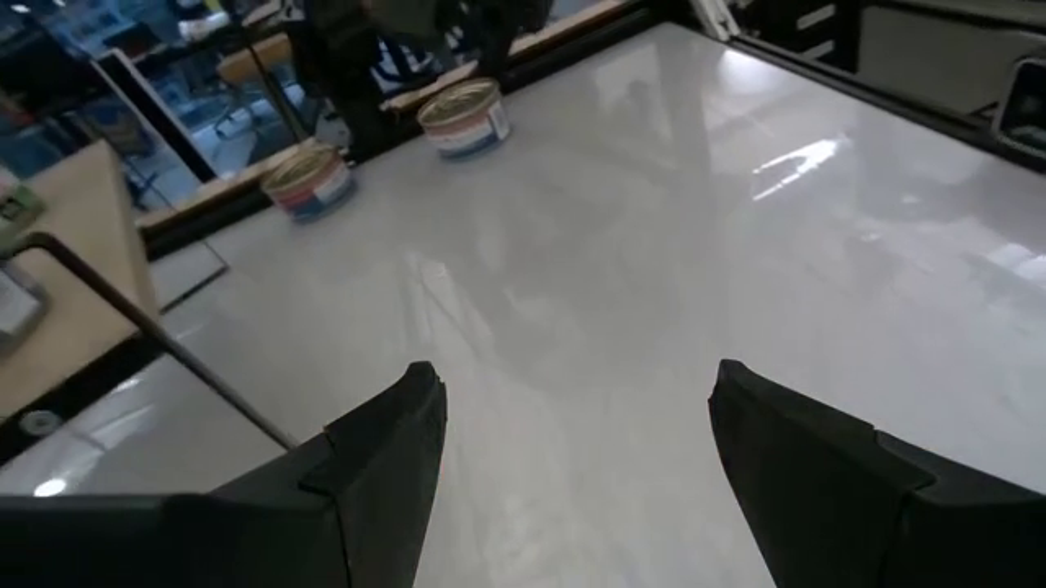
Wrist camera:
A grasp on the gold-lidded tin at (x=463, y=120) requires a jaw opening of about 75 mm.
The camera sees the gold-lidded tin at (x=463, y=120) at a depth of 486 mm.
